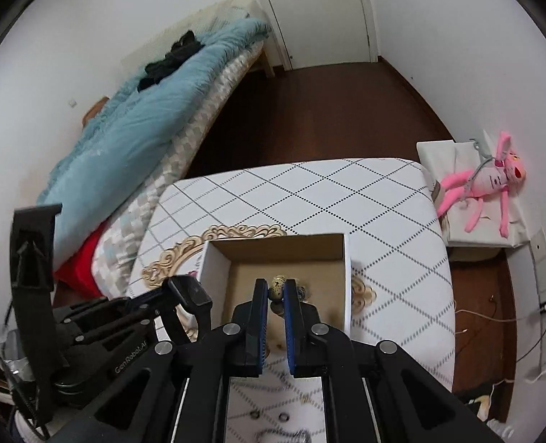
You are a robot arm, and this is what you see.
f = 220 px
Depth to point (369, 198), please.
A. 19.1cm
B. 32.1cm
C. 53.8cm
B. 32.1cm
Let me know how far beyond point (424, 356) point (248, 397) sits along the viewing direction.
A. 3.4cm
B. 1.9cm
A. 3.4cm
How far back from the lens is point (143, 148)?
A. 204.6cm
B. 98.4cm
C. 425.5cm
D. 47.3cm
D. 47.3cm
